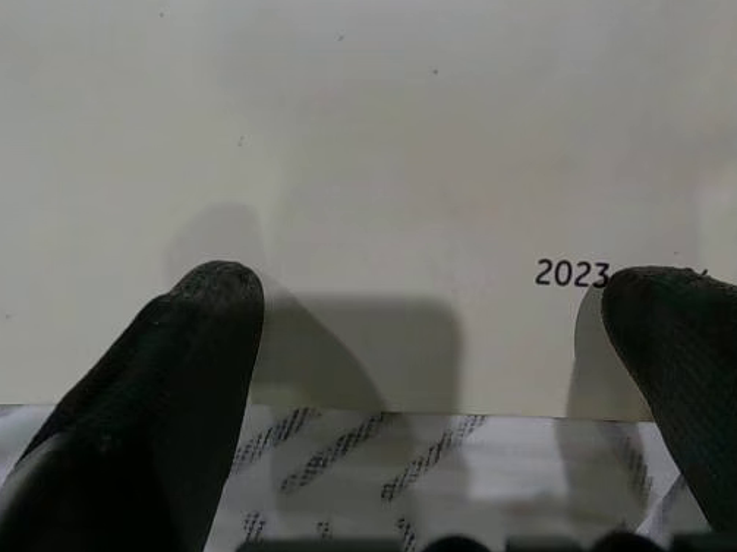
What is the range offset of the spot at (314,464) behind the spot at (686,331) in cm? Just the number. 3.8
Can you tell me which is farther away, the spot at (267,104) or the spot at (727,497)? spot at (267,104)
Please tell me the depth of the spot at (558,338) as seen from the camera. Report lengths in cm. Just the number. 11.0
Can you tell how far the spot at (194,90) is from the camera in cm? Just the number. 11.0
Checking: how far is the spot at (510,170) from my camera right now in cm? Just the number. 10.7
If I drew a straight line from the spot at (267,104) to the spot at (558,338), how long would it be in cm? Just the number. 6.9
